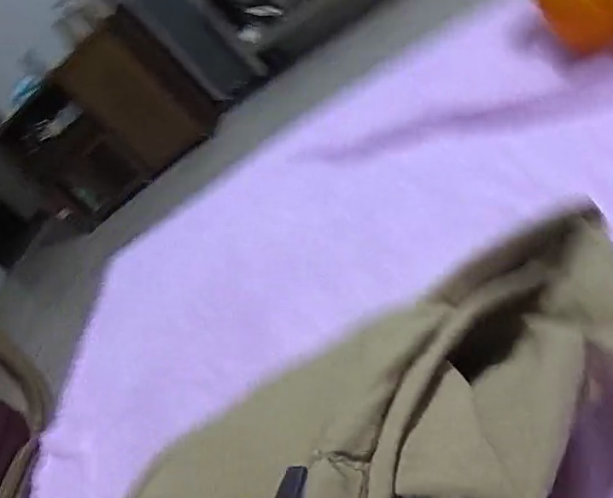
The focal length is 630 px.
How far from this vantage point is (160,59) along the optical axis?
2.421m

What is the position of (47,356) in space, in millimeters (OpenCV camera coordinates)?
(-926, 360, 2118)

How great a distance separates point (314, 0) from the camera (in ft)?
7.362

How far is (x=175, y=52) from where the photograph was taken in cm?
244.3

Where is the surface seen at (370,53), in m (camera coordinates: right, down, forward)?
(0.200, -0.636, 1.994)

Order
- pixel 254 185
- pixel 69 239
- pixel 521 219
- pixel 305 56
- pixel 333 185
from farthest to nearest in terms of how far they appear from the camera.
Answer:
pixel 69 239, pixel 305 56, pixel 254 185, pixel 333 185, pixel 521 219

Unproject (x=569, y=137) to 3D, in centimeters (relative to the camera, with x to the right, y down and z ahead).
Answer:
(14.6, -6.6, 33.3)

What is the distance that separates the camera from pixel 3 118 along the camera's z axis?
9.334ft

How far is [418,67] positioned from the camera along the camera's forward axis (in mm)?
539

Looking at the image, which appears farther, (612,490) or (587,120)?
(587,120)

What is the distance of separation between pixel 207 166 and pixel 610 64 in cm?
198.4

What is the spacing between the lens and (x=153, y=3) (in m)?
2.332

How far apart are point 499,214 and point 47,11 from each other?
2753 mm

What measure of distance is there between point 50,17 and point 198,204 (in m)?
2.381

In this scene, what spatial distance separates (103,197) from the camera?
2.708 m

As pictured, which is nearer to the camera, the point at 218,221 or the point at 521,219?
the point at 521,219

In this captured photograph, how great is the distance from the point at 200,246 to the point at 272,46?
6.857ft

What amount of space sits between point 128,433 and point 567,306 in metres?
0.349

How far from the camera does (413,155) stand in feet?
1.423

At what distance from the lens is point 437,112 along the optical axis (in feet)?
1.495

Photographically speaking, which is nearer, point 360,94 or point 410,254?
point 410,254

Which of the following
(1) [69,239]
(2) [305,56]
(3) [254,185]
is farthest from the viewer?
(1) [69,239]

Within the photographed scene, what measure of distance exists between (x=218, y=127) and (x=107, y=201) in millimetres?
621
